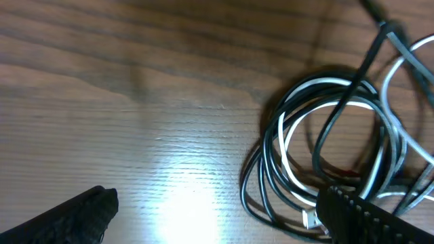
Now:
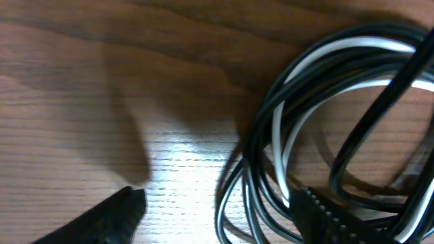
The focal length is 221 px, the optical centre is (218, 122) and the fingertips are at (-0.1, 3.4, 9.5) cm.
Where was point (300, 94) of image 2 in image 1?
[293, 108]
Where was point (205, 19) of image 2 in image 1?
[240, 65]
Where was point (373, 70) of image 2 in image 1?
[333, 96]
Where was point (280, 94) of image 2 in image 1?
[282, 108]
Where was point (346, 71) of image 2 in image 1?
[318, 96]
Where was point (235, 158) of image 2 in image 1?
[254, 149]
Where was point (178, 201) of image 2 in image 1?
[214, 178]
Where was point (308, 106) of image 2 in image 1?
[298, 116]
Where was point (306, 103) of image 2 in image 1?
[297, 114]
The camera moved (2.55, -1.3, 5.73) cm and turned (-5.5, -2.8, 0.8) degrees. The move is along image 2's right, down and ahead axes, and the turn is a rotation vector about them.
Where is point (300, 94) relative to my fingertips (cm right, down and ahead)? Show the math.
Same point in image 1: (293, 108)
Lens distortion: small
Without the rotation = (293, 108) rotated by (5.5, 2.8, -0.8) degrees = (306, 85)
Disparity in y = 85 − 94 = -9 px, too small to triangulate
Depth by eye ≈ 8.5 cm
Right of the camera = (x − centre x) × depth ÷ focal length = (300 − 218) × 8.5 ÷ 221 = 3.2 cm
Down from the camera = (y − centre y) × depth ÷ focal length = (94 − 122) × 8.5 ÷ 221 = -1.1 cm
Offset = (right, down, depth) − fingertips = (3.2, -1.1, 8.5) − (-0.1, 3.4, 9.5) = (3.3, -4.5, -1.0) cm
Is that point where the fingertips would close? no
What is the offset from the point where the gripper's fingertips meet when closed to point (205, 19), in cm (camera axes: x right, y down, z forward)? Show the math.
Same point in image 1: (240, 65)
Lens distortion: small
Without the rotation = (240, 65) rotated by (5.5, 2.8, -0.8) degrees = (251, 41)
Disparity in x = 251 − 205 = 46 px
Pixels from centre = 251 − 218 = 33 px
Depth = (focal length × move right − pixels from centre × move ahead) ÷ disparity = (221 × 2.55 − 33 × 5.73) ÷ 46 = (563.55 − 189.09) ÷ 46 = 374.46 ÷ 46 = 8.1 cm
Right of the camera = (x − centre x) × depth ÷ focal length = (205 − 218) × 8.1 ÷ 221 = -0.5 cm
Down from the camera = (y − centre y) × depth ÷ focal length = (19 − 122) × 8.1 ÷ 221 = -3.8 cm
Offset = (right, down, depth) − fingertips = (-0.5, -3.8, 8.1) − (-0.1, 3.4, 9.5) = (-0.4, -7.2, -1.4) cm
Is that point where the fingertips would close? no
